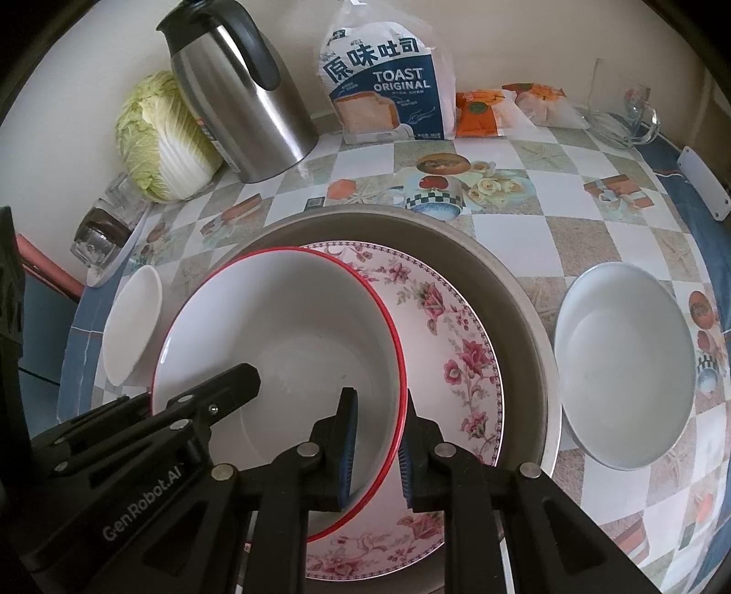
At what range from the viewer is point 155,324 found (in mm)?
169

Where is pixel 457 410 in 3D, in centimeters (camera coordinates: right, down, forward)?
(4.1, 4.2, 12.5)

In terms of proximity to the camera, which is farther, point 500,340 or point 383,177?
point 383,177

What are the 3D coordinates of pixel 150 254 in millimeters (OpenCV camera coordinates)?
(-333, -102, 320)

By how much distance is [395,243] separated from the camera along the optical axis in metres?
0.15

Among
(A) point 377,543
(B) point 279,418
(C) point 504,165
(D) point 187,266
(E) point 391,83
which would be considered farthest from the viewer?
(D) point 187,266

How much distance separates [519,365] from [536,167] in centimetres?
22.7

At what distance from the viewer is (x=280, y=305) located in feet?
0.44

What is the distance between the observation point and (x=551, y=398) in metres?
0.10

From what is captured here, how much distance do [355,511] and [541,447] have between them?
7.8 centimetres

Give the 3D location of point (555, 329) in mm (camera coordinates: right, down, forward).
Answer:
(86, 3, 111)

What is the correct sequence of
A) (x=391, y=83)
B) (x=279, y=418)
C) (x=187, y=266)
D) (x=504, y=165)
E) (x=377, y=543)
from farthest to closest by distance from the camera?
(x=187, y=266) > (x=504, y=165) > (x=391, y=83) > (x=279, y=418) > (x=377, y=543)

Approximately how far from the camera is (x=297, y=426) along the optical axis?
0.14m

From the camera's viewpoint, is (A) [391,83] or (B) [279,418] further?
(A) [391,83]

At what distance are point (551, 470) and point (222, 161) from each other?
1.667 ft

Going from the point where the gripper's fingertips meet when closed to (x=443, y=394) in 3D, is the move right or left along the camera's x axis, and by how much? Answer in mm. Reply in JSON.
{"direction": "right", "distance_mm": 35}

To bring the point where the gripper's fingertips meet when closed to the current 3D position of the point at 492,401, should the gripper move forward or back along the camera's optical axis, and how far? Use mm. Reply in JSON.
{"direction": "back", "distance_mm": 22}

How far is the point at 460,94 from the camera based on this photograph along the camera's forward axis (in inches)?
9.25

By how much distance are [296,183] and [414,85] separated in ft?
0.54

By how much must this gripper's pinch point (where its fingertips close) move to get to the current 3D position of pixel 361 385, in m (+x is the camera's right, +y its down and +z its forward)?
(-0.006, -0.005, 0.008)

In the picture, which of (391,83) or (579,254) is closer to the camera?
(579,254)

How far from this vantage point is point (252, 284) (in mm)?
121

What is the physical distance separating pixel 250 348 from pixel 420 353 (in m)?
0.09

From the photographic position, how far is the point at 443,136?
25.0 centimetres

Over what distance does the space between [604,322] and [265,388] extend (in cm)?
20.8

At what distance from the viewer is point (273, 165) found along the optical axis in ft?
0.95

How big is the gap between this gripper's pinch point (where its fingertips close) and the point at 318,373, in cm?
3.4
